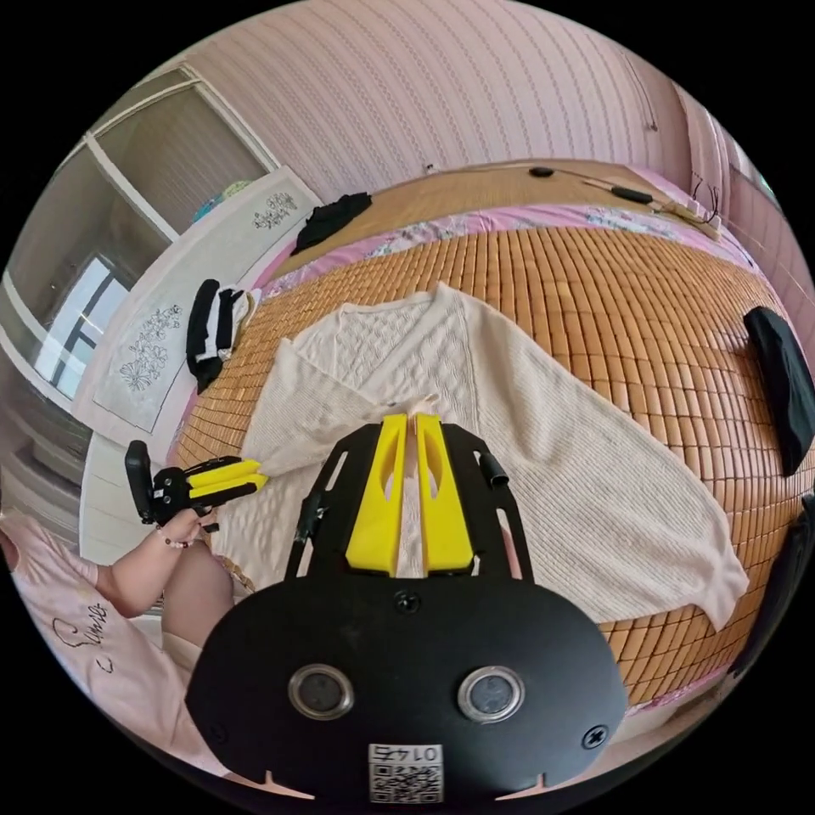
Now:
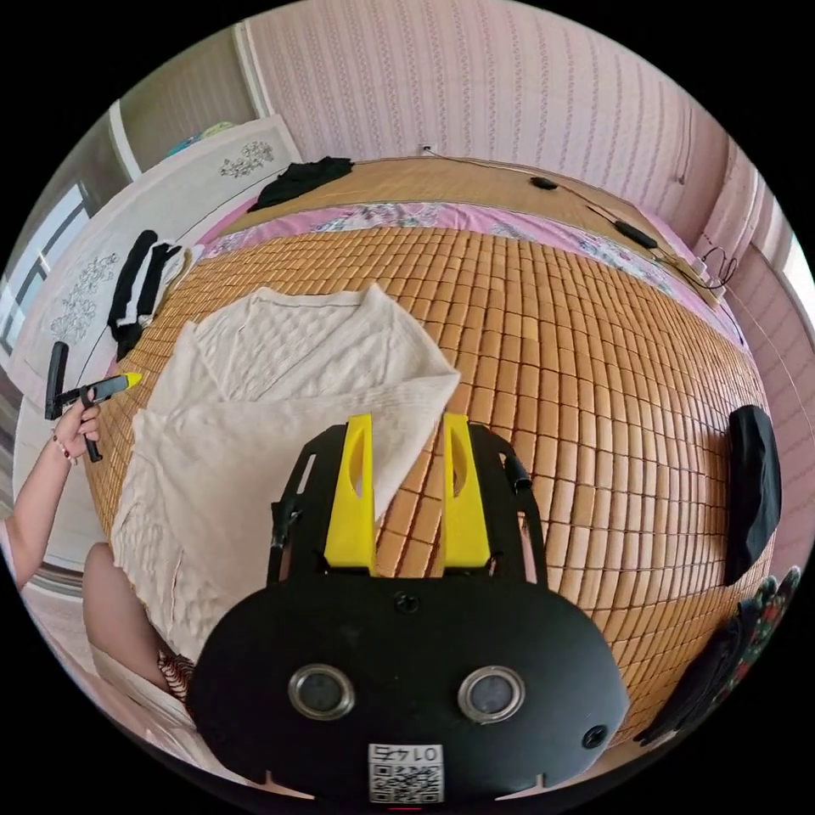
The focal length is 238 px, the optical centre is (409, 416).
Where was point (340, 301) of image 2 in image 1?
[416, 300]
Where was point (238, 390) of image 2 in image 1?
[349, 375]
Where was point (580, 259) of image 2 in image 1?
[589, 230]
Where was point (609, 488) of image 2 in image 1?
[654, 386]
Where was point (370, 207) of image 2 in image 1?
[407, 229]
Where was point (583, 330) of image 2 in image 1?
[604, 282]
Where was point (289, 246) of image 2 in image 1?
[350, 273]
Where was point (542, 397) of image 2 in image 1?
[584, 331]
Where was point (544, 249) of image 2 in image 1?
[558, 230]
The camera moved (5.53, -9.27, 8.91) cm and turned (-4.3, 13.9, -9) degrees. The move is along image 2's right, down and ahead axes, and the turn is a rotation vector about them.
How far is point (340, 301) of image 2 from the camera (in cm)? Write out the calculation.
Same point in image 1: (416, 300)
Lens distortion: too large to triangulate
Depth by eye: about 33.9 cm
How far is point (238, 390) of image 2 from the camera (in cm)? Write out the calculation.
Same point in image 1: (349, 375)
Lens distortion: too large to triangulate
Depth by eye: about 29.7 cm
